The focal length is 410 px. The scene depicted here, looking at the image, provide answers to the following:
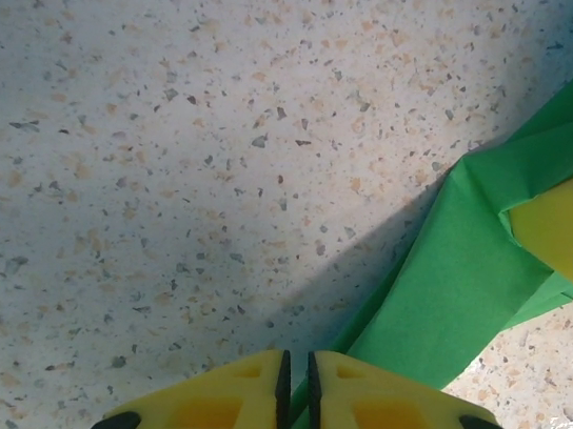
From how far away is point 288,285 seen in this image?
0.115m

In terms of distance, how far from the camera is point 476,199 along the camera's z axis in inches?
4.64

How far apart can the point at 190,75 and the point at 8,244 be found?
0.064 metres

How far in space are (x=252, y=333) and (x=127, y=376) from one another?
0.035 metres

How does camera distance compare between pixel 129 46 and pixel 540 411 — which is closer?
pixel 129 46

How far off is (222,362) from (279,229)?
0.131 feet

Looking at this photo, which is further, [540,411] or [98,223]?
[540,411]

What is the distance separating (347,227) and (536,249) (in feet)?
0.174

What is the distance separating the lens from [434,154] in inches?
4.74

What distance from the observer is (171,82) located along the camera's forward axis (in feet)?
0.358

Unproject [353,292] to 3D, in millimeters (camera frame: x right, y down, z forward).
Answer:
(19, 23, 118)

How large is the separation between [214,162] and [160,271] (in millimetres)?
33

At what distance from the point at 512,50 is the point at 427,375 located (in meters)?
0.100

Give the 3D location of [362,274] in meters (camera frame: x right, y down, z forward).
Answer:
(0.022, 0.018, 0.118)

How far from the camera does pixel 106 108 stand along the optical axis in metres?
0.107

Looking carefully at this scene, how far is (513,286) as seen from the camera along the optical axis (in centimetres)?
11.8

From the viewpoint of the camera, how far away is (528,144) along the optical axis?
11.8cm

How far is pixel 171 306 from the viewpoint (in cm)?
11.1

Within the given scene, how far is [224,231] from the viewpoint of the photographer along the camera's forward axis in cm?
11.2

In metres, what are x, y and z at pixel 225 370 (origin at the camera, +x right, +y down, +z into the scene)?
(-0.012, 0.030, 0.078)
